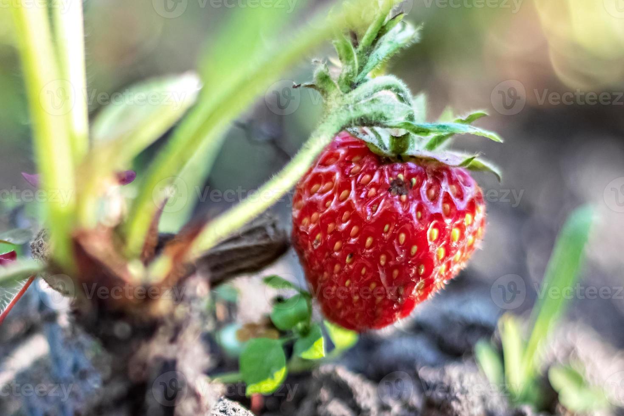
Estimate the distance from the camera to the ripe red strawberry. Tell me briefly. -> It's about 0.086 m away.
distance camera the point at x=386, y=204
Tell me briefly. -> Roughly 0.086 m.
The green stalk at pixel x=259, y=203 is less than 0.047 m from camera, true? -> No.
